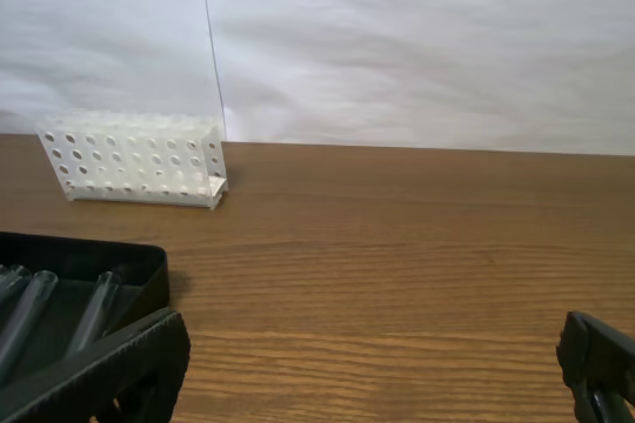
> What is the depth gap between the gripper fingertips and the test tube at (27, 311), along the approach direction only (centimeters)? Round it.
approx. 15 centimeters
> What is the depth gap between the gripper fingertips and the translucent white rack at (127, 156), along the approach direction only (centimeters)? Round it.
approx. 33 centimeters
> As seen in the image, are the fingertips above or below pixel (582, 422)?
above
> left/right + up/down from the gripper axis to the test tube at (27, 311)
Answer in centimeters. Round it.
left by 28 centimeters, down by 14 centimeters
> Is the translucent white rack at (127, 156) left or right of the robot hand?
left
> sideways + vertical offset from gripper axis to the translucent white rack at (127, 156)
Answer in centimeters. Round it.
left by 28 centimeters, down by 7 centimeters
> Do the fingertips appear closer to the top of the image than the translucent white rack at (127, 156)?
no
